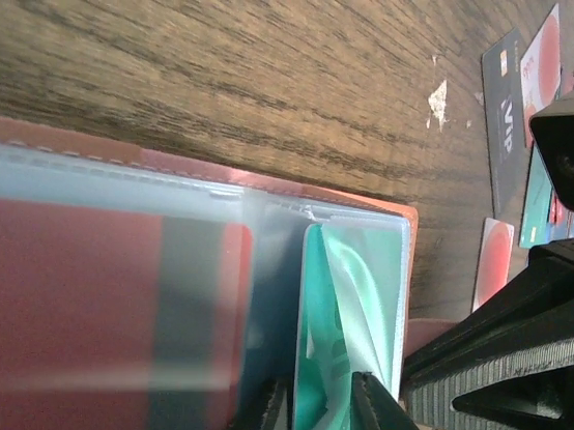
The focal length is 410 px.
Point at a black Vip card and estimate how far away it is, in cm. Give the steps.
Pixel: (501, 75)
Opposite edges: (501, 40), (506, 203)
Size in the image = √((506 − 501)² + (203 − 40)²) = 163 px
Real size ≈ 8.5 cm
Depth = focal length × real size ÷ size in the image = 410 × 8.5 ÷ 163 = 21.4 cm
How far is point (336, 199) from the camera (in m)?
0.109
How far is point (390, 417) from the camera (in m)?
0.071
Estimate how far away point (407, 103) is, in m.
0.134
